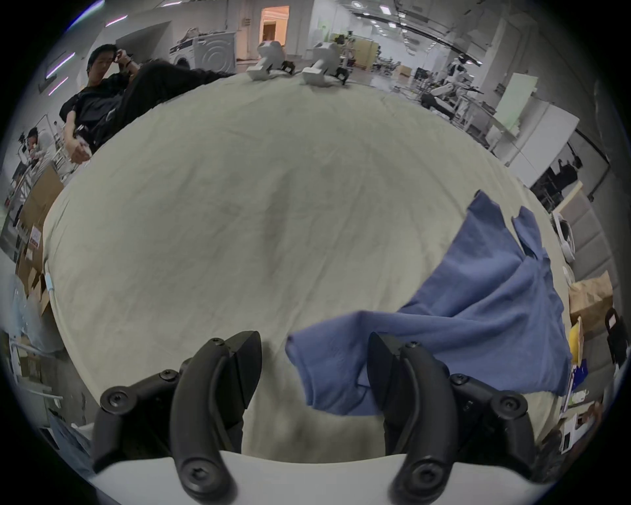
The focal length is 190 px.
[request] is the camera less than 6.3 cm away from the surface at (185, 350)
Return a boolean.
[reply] False
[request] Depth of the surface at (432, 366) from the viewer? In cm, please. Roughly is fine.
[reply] Around 6 cm
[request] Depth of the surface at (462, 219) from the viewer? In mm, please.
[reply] Around 229 mm
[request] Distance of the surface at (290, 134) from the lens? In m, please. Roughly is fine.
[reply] Around 0.25 m
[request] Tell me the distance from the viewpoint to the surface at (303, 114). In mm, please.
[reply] Around 306 mm
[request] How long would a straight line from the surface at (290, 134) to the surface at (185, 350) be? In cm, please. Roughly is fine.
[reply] Around 30 cm
